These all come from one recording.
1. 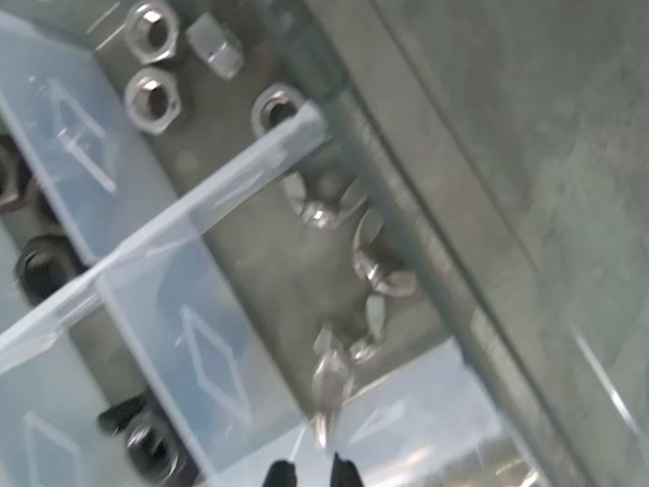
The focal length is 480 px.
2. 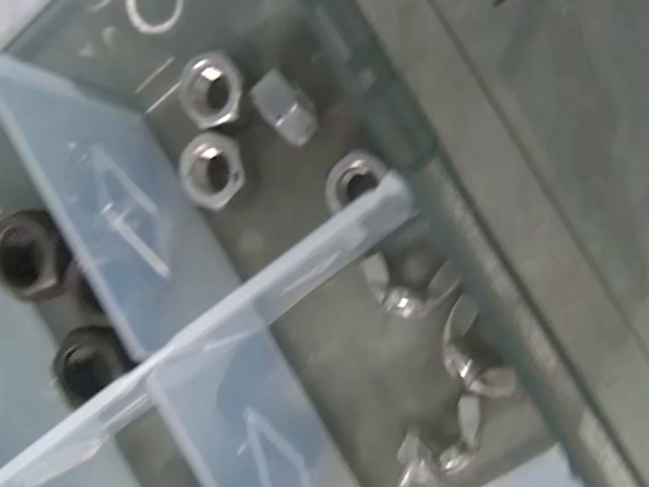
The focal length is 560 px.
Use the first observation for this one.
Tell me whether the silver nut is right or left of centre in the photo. left
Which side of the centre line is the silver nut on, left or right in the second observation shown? left
